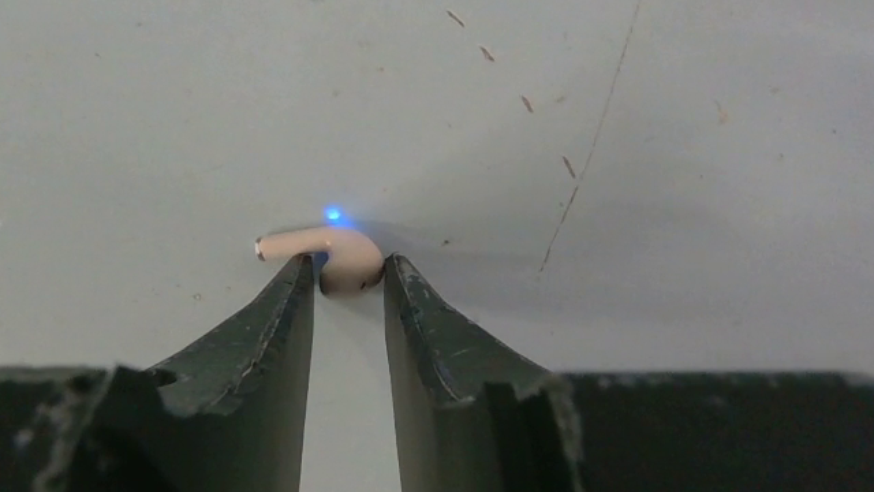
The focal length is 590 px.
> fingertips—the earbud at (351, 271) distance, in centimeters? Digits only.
0.2
